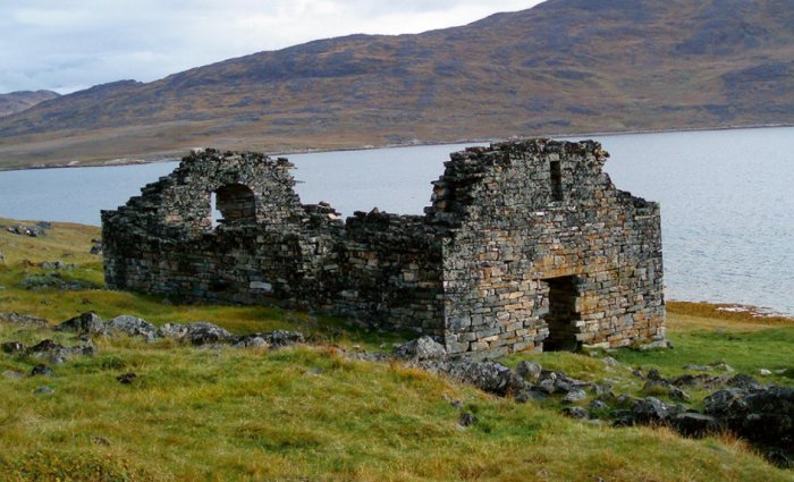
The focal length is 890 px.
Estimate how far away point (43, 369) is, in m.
14.04
